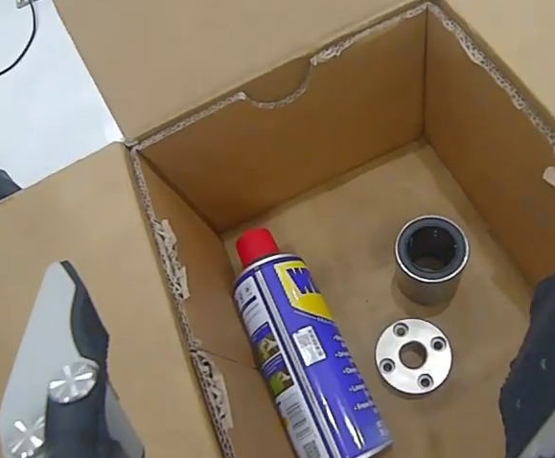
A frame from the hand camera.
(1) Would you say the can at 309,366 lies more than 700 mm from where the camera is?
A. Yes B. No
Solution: B.
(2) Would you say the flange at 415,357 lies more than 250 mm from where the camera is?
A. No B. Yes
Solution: B.
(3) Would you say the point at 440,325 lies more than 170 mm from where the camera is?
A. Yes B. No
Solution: A.
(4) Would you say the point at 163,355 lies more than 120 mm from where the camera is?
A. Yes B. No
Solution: A.
